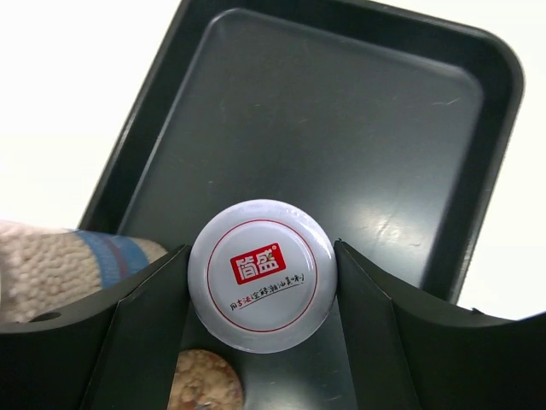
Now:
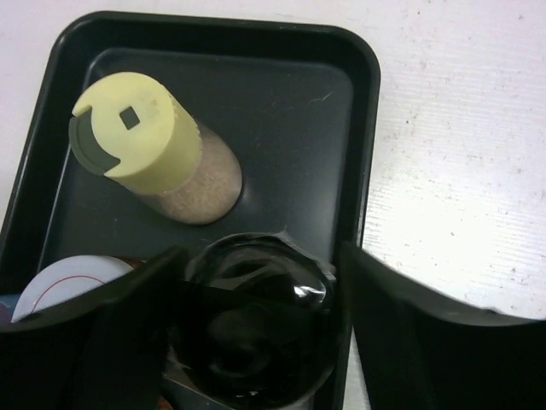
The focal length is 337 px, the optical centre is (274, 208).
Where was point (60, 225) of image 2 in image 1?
[155, 174]
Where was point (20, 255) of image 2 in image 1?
[114, 196]
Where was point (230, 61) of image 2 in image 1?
[357, 44]
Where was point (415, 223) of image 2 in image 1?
[521, 251]
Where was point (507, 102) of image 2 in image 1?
out of view
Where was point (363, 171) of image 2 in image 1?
[487, 187]
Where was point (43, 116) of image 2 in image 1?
[162, 63]
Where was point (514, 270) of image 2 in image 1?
out of view
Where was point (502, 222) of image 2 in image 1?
out of view
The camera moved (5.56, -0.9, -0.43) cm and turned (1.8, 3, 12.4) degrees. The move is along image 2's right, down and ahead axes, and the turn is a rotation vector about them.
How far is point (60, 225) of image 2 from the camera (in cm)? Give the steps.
Match in image 1: (155, 174)
Lens distortion: small
Corrected for the turn = (155, 174) rotated by (-1.8, -3, -12.4) degrees = (132, 213)
Disparity in x = 132 − 60 = 72 px
Pixels from centre = 132 − 274 = -142 px
Depth = (focal length × move right − pixels from centre × move ahead) ÷ disparity = (337 × 5.56 − (-142) × (-0.43)) ÷ 72 = (1873.72 − 61.06) ÷ 72 = 1812.66 ÷ 72 = 25.2 cm
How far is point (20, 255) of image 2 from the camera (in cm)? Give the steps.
Match in image 1: (114, 196)
Lens distortion: small
Corrected for the turn = (114, 196) rotated by (-1.8, -3, -12.4) degrees = (94, 244)
Disparity in x = 94 − 20 = 74 px
Pixels from centre = 94 − 274 = -180 px
Depth = (focal length × move right − pixels from centre × move ahead) ÷ disparity = (337 × 5.56 − (-180) × (-0.43)) ÷ 74 = (1873.72 − 77.4) ÷ 74 = 1796.32 ÷ 74 = 24.3 cm
